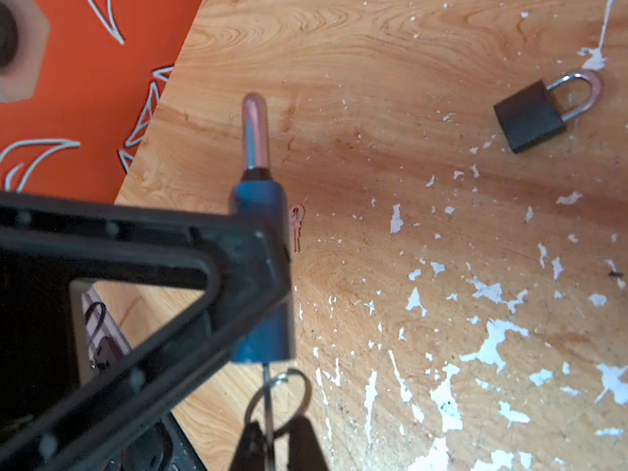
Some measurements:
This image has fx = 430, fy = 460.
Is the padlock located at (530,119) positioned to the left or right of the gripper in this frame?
right
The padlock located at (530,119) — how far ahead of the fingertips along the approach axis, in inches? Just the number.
6.8
